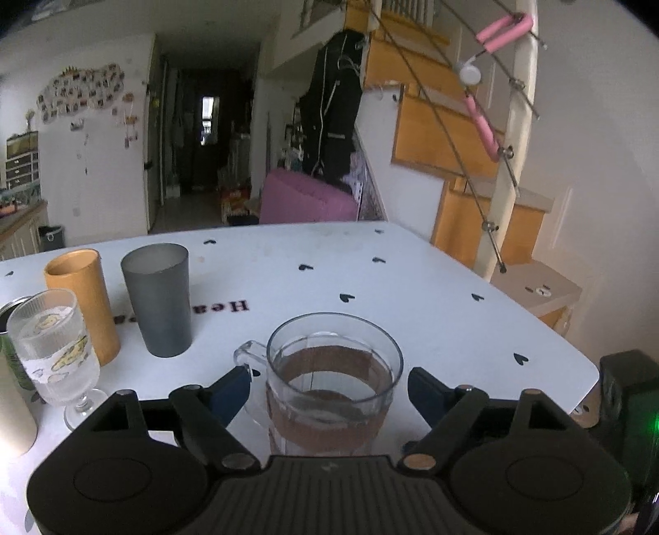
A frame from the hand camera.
Prompt: For my depth test, please say which of the spot at pixel (124,264) and the spot at pixel (568,169) is the farther object.
Response: The spot at pixel (568,169)

Prompt: In terms of distance from the camera, by what margin does the spot at pixel (192,53) exceed the spot at pixel (127,319), in mm?
Response: 1970 mm

Prompt: the spot at pixel (461,127) vs the spot at pixel (254,104), which is further away
Response: The spot at pixel (254,104)

Prompt: Length of the straight line joining the spot at pixel (568,169) and the spot at pixel (124,264), in mm?
Response: 1246 mm

Prompt: Distance of the spot at pixel (116,115) from the lens, in mm?
Response: 1808 mm

Prompt: What's the as-the-crow-flies distance from the spot at pixel (254,104) to the spot at pixel (461,127), in mm?
Response: 2300 mm

